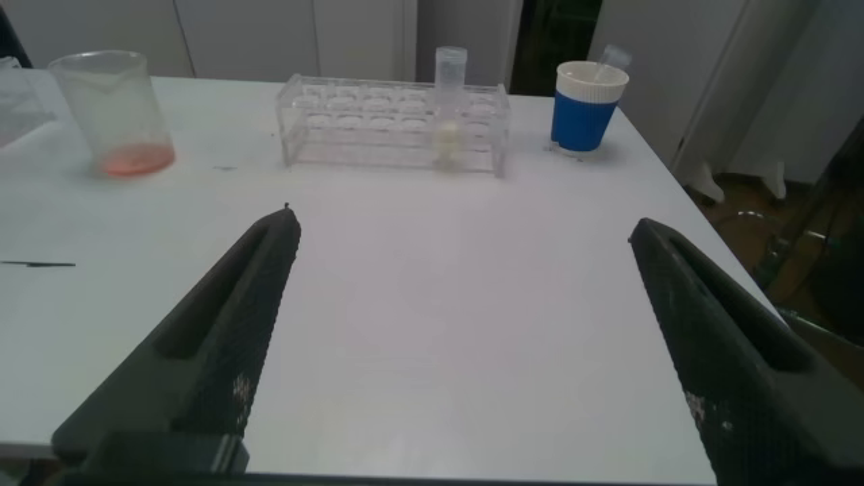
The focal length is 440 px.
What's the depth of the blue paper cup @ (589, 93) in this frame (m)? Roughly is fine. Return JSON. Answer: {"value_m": 0.47}
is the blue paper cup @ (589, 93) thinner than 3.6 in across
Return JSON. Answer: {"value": true}
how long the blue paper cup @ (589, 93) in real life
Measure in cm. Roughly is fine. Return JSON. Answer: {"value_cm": 10}
